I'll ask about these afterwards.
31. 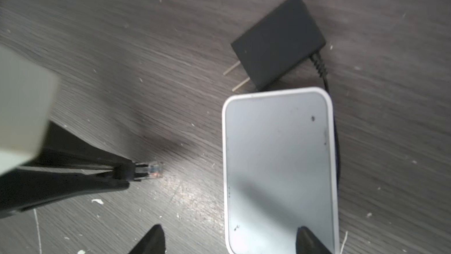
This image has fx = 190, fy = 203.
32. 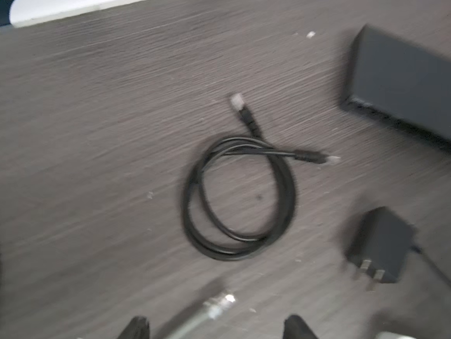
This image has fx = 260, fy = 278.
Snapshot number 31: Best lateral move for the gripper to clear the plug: right.
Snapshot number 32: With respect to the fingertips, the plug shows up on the right side of the frame.
